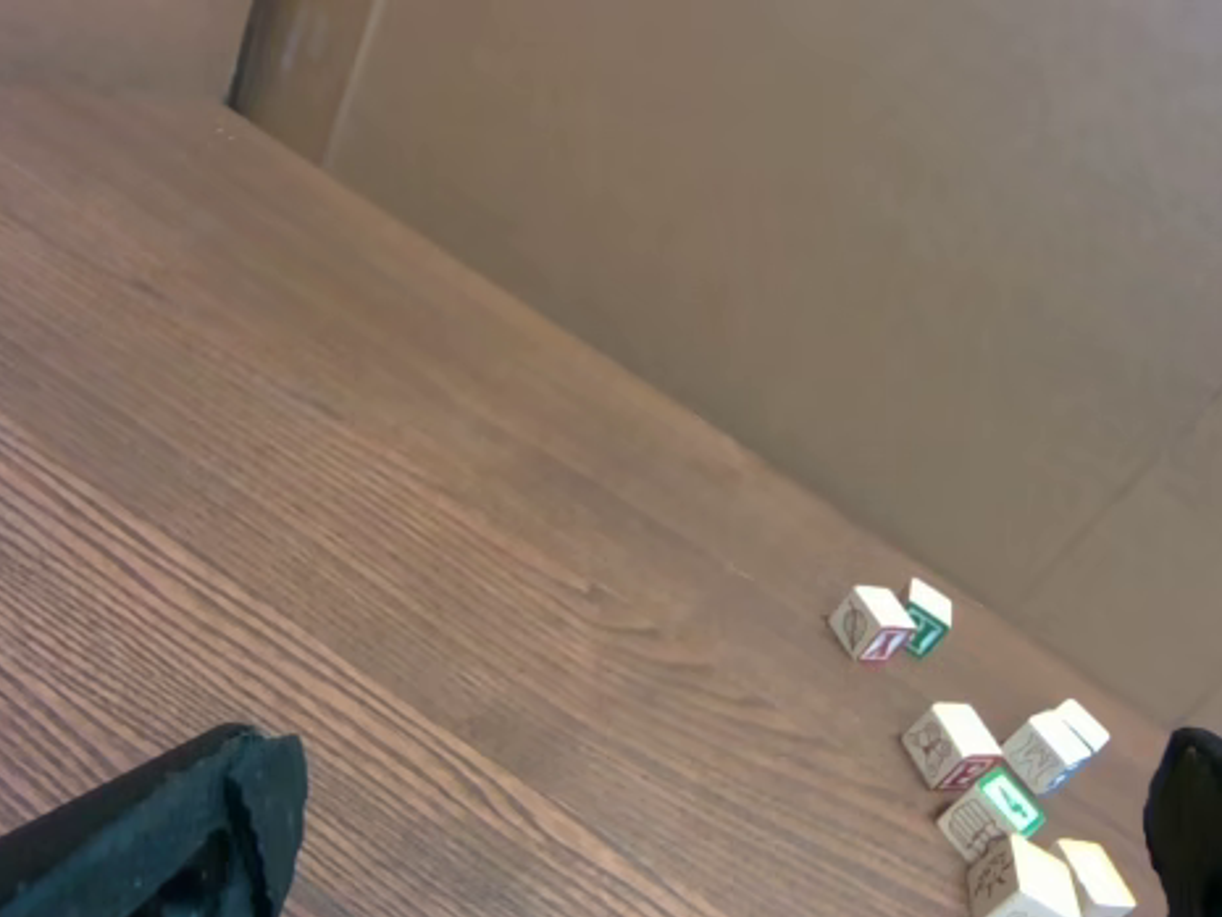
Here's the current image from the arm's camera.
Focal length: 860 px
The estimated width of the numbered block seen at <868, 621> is 4 centimeters.
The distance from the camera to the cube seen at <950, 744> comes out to 41 centimeters.
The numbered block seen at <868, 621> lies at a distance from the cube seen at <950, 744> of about 8 centimeters.
